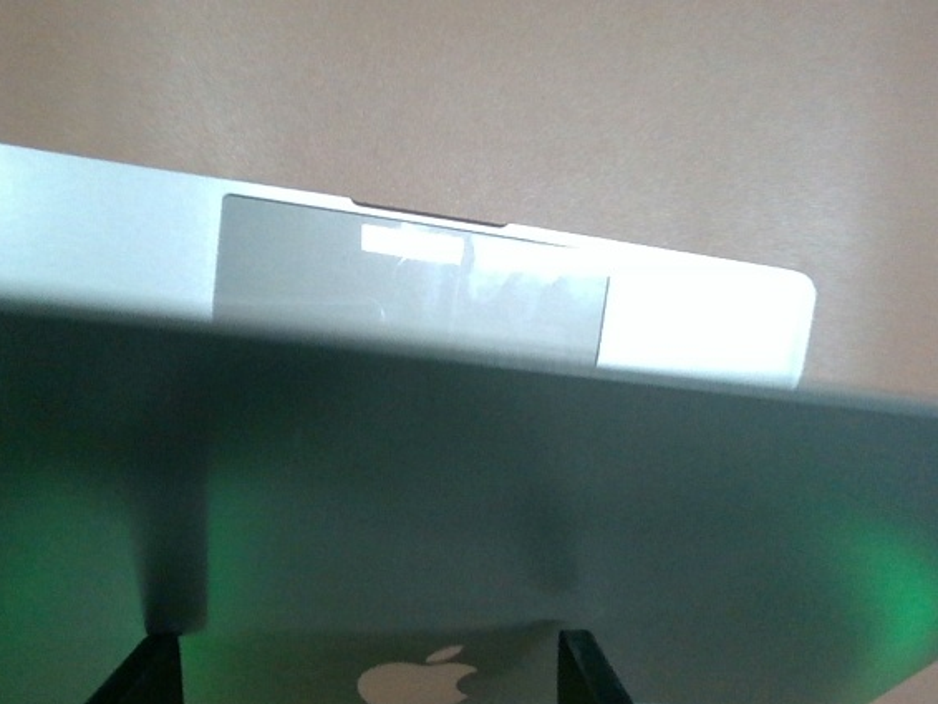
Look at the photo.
Which direction along the image's vertical axis must the gripper shift to point at the silver-grey laptop at (377, 506)?
up

lateral delta fingertips to the silver-grey laptop at (377, 506)
0.4cm to the right

